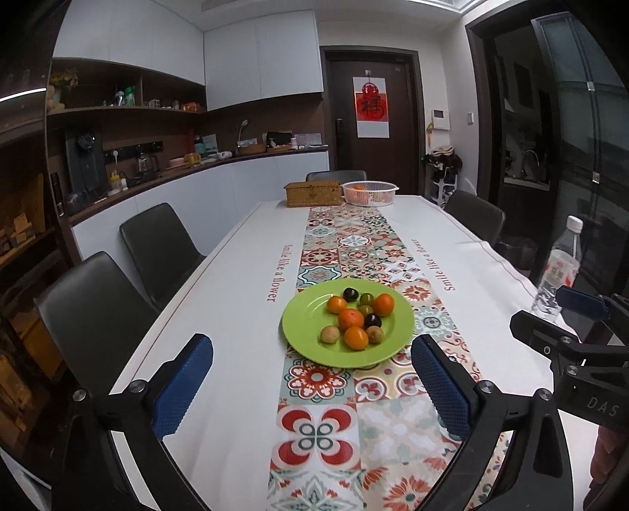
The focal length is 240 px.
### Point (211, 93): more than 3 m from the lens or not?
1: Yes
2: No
2

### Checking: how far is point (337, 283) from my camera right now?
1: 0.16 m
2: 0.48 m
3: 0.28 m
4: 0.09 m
2

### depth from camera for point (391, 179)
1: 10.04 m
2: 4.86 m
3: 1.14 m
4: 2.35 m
4

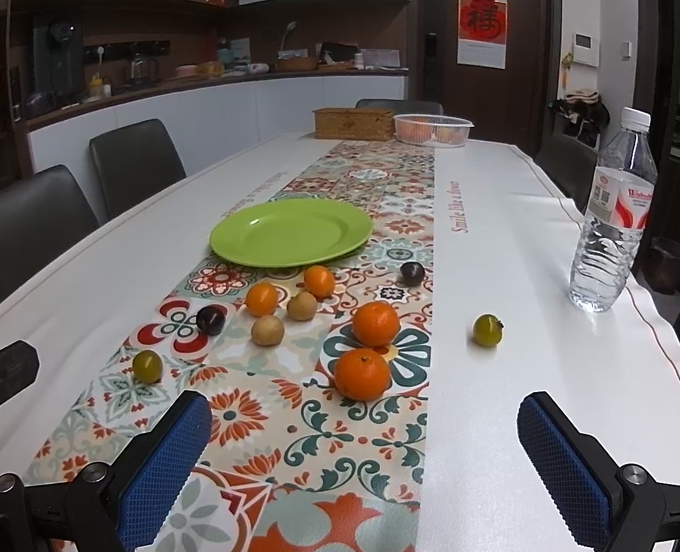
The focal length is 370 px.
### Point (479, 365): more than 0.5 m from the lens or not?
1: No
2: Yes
1

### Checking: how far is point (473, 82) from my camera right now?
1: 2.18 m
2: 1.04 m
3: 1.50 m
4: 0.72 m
1

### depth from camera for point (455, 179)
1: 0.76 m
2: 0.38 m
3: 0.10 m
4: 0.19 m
1

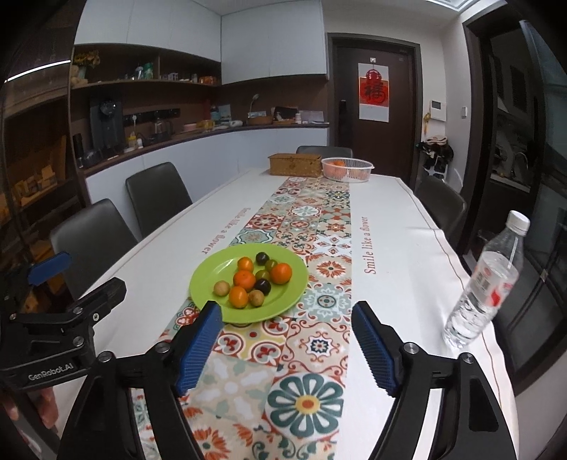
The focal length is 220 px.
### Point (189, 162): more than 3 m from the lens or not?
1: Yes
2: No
2

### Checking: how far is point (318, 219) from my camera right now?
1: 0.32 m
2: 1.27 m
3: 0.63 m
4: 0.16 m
3

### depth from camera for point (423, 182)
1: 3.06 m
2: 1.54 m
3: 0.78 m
3

